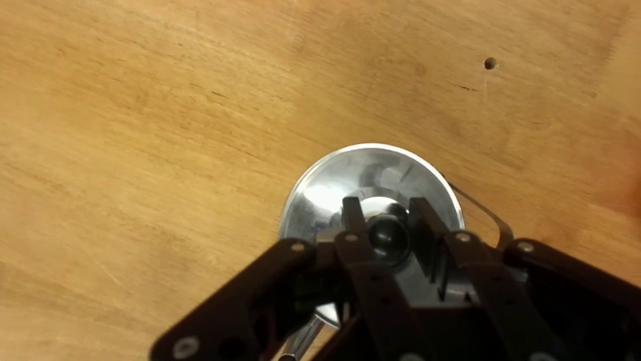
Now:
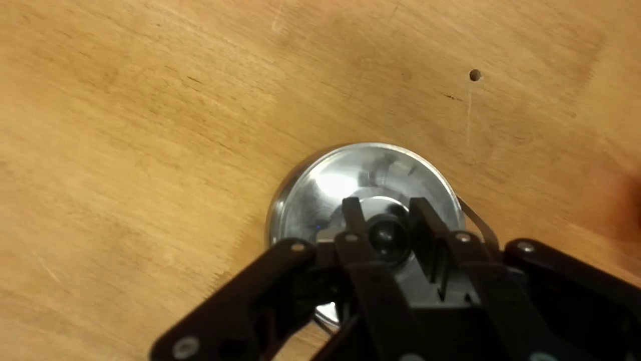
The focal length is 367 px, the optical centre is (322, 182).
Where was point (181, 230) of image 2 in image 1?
[219, 234]
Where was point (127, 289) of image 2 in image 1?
[179, 287]
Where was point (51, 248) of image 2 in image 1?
[110, 257]
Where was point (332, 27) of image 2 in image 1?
[344, 29]
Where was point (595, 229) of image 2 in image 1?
[616, 208]
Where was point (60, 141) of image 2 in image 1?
[106, 162]
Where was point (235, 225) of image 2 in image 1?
[267, 226]
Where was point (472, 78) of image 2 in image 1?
[488, 66]
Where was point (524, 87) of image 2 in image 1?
[541, 71]
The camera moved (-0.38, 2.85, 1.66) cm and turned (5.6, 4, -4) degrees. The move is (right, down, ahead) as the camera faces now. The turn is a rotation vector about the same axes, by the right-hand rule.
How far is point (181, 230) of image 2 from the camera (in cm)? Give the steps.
In image 1: (219, 234)
Lens distortion: small
With the camera's turn undone = (219, 234) rotated by (-5.6, -4, 4) degrees = (184, 264)
Disparity in y = 264 − 230 = 34 px
Pixels from centre = 264 − 182 = 82 px
Depth = (focal length × move down − pixels from centre × move ahead) / disparity = (367 × 2.85 − 82 × 1.66) / 34 = (1045.95 − 136.12) / 34 = 909.83 / 34 = 26.8 cm
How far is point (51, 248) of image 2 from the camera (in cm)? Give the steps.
In image 1: (110, 257)
Lens distortion: small
With the camera's turn undone = (110, 257) rotated by (-5.6, -4, 4) degrees = (62, 282)
Disparity in y = 282 − 248 = 34 px
Pixels from centre = 282 − 182 = 100 px
Depth = (focal length × move down − pixels from centre × move ahead) / disparity = (367 × 2.85 − 100 × 1.66) / 34 = (1045.95 − 166) / 34 = 879.95 / 34 = 25.9 cm
